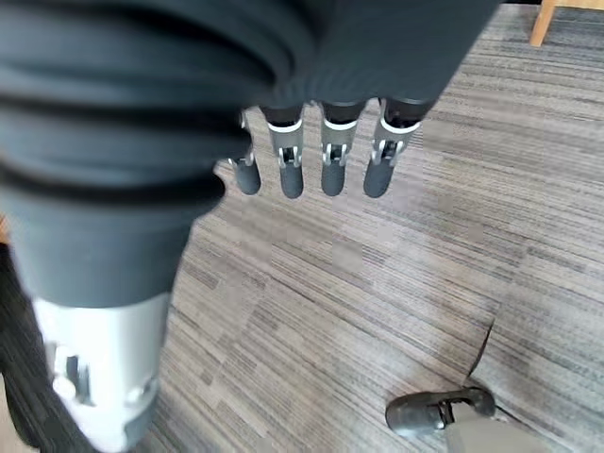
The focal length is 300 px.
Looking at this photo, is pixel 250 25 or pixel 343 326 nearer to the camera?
pixel 250 25

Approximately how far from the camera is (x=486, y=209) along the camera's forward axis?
0.541 metres

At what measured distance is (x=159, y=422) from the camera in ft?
2.274

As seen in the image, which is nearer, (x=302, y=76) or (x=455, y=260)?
(x=302, y=76)

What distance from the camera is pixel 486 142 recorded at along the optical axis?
56.9 centimetres

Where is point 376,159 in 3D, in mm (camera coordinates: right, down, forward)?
(45, -43, 153)

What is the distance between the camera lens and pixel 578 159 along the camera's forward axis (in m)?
0.507

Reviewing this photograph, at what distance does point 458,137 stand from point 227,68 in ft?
2.182

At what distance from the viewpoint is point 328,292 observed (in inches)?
24.10

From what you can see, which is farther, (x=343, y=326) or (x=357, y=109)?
(x=343, y=326)

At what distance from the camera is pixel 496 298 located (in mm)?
502

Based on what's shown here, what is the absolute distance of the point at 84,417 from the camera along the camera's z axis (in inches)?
3.98

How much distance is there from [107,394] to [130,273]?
4.5cm

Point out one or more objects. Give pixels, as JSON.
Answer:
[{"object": "floor", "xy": [377, 284]}]

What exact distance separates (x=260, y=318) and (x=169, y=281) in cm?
59.4

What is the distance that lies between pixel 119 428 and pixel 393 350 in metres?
0.518

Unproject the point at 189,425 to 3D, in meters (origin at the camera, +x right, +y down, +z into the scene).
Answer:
(-0.220, 0.403, 0.662)

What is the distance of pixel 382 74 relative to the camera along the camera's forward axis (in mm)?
75
